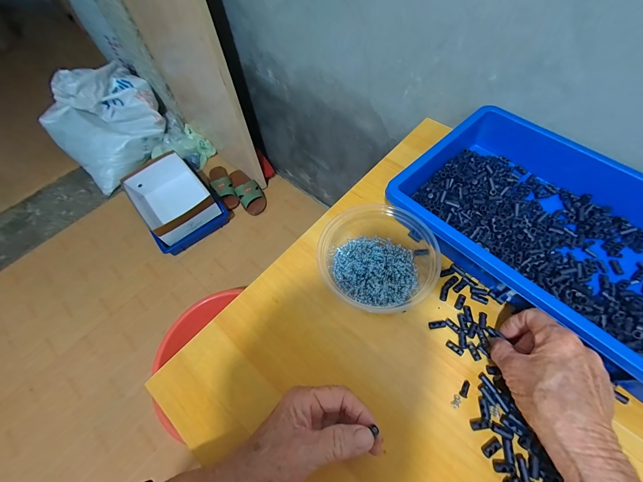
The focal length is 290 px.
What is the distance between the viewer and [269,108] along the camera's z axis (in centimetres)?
87.4

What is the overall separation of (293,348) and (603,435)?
27.1 cm

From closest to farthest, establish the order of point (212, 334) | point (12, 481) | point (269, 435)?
point (269, 435) < point (212, 334) < point (12, 481)

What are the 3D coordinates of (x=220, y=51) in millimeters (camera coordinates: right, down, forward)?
(-241, -453, 680)

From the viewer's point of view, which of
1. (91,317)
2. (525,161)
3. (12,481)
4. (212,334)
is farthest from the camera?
(91,317)

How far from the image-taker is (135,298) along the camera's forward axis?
0.896 metres

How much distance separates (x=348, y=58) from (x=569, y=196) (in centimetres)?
44.8

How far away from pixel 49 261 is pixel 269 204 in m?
0.774

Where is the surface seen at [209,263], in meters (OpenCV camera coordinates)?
(-0.374, 0.076, 0.951)

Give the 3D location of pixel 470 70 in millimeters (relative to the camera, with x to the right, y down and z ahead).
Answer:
(224, -256, 428)

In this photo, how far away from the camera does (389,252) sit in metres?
0.371

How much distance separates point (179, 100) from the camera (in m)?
1.144

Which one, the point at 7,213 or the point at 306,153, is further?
the point at 7,213

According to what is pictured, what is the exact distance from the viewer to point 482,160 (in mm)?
447

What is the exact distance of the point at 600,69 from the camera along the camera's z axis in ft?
1.118

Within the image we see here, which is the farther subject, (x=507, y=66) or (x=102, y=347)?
(x=102, y=347)

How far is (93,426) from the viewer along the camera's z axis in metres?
0.727

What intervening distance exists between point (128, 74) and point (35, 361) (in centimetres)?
106.5

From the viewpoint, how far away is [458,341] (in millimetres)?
324

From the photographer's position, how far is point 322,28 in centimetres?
55.0

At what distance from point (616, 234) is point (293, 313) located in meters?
0.437

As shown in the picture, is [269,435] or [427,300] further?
[427,300]

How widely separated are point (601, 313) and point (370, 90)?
50.5cm
